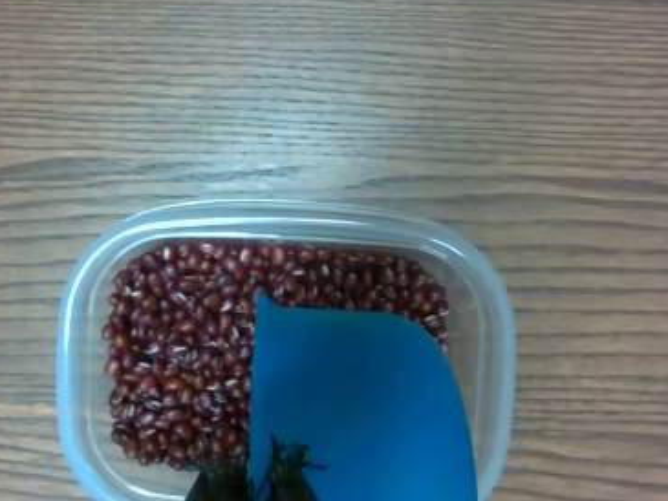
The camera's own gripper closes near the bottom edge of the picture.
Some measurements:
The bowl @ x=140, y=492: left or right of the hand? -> left
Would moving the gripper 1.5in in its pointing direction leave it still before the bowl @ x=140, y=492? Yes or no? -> Yes.
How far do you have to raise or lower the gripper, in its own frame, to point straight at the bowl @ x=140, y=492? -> Down: 3.6in.
